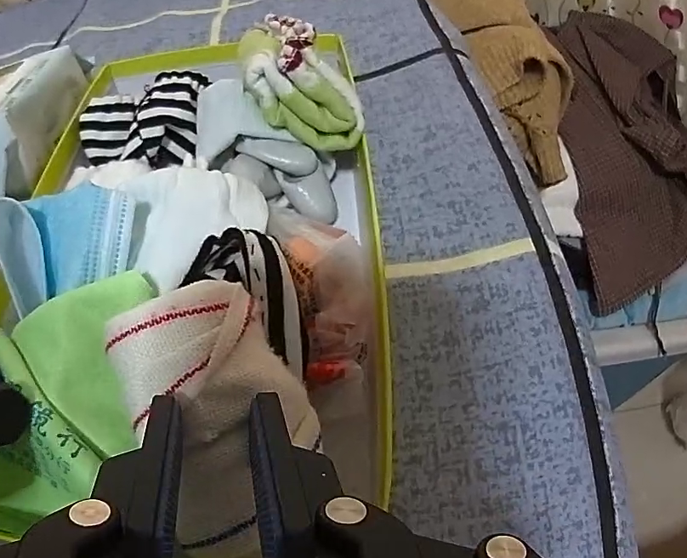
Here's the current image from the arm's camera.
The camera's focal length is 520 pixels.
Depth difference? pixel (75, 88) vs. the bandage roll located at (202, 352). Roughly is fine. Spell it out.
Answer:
fifteen centimetres
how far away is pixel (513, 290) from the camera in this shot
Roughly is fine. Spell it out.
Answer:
twenty centimetres
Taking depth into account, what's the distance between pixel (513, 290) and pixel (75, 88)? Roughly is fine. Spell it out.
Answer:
twenty-seven centimetres
